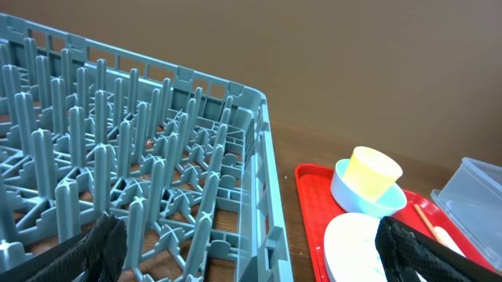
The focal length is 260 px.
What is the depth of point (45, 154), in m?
0.23
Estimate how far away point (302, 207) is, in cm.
37.0
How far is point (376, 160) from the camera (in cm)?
39.4
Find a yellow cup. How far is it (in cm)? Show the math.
Location: (373, 171)
Endpoints: (351, 158), (388, 186)
Size in the image = sqrt((388 - 351)^2 + (186 - 158)^2) = 46 px
Actual size ≈ 6.6 cm
Depth = focal length * actual size / size in the image = 260 * 6.6 / 46 = 37.3 cm
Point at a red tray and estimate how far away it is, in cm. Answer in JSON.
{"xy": [321, 208], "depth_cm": 39.7}
